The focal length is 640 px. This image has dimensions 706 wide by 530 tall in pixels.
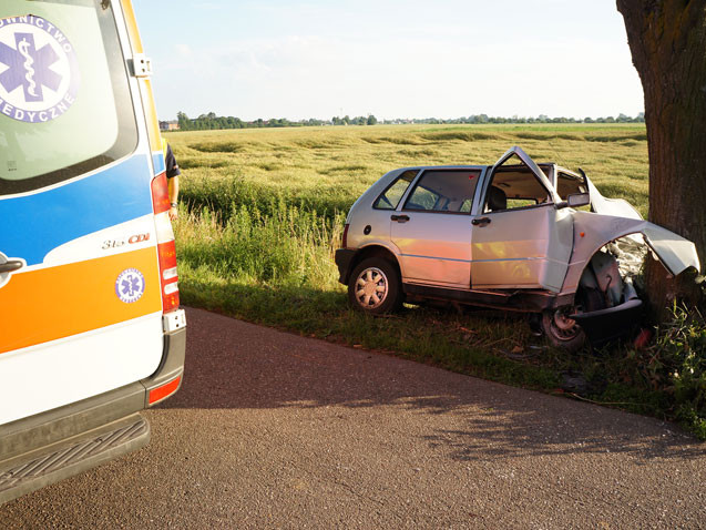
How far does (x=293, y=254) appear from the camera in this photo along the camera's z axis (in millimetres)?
9799

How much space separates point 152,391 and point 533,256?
12.4 ft

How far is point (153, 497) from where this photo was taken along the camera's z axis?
3.38 metres

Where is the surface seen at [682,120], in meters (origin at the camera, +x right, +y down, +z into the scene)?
(2.71, -1.19, 5.30)

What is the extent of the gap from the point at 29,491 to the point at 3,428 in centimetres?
29

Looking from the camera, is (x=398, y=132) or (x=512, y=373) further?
(x=398, y=132)

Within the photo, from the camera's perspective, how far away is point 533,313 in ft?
20.5

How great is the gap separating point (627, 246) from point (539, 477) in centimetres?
377

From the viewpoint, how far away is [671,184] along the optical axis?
17.9 feet

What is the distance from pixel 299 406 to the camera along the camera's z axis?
15.2 feet

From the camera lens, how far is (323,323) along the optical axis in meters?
6.83

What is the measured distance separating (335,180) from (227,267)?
795 inches

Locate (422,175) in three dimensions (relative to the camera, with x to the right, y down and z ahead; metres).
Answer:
(0.76, -0.98, 6.98)

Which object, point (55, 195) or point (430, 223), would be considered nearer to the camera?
point (55, 195)

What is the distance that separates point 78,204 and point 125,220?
24cm

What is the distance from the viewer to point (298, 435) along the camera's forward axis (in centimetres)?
416

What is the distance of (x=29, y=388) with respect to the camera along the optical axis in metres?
2.74

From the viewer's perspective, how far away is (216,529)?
3.10m

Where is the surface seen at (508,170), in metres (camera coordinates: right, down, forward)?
(1.56, -0.95, 6.44)

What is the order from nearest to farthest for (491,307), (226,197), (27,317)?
(27,317) < (491,307) < (226,197)

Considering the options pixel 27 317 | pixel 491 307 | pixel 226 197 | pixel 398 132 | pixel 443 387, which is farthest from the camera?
pixel 398 132

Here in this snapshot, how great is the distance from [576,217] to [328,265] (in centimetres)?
448

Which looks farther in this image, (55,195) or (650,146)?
(650,146)
